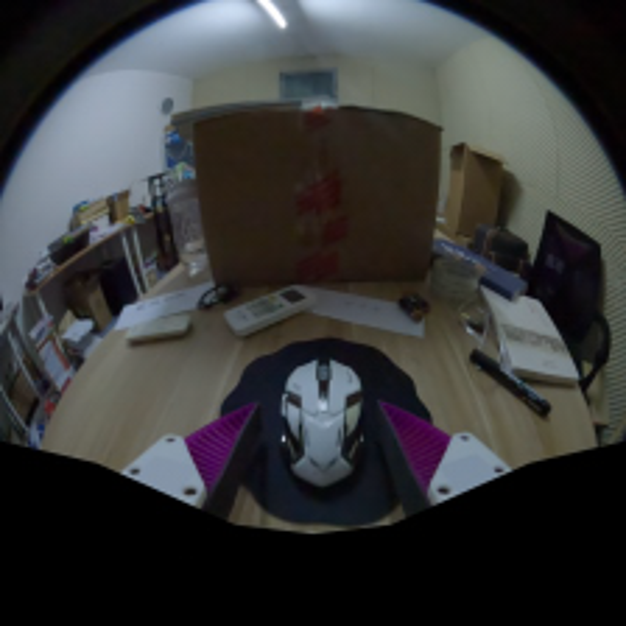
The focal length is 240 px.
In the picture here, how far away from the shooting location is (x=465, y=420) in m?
0.192

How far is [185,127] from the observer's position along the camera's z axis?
11.09 inches

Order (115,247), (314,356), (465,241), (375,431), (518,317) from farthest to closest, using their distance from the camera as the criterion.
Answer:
(115,247)
(465,241)
(518,317)
(314,356)
(375,431)

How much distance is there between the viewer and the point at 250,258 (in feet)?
1.343

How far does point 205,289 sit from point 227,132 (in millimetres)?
293

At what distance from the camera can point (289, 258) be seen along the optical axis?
41.2 centimetres

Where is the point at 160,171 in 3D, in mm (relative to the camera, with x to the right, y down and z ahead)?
(-2107, -1938, 2433)

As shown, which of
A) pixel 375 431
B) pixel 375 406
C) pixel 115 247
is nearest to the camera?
pixel 375 431

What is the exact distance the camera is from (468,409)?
20.3cm

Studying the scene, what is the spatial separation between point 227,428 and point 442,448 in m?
0.109

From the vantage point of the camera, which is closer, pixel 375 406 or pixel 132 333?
pixel 375 406

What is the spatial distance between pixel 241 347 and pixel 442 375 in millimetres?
249

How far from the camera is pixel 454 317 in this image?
341 mm

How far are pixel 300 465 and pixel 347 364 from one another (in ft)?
0.457

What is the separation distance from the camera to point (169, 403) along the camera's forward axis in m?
0.221

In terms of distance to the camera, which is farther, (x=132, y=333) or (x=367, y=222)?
(x=367, y=222)

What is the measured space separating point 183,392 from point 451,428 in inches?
11.24

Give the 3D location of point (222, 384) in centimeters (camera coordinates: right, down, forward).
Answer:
(-10.1, 8.0, 25.1)

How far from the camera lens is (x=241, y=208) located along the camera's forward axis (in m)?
0.356

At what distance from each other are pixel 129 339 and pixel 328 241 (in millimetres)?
361

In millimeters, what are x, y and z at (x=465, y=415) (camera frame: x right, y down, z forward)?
(156, 105, 198)

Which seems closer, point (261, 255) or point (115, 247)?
point (261, 255)

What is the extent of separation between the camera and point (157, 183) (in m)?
1.791
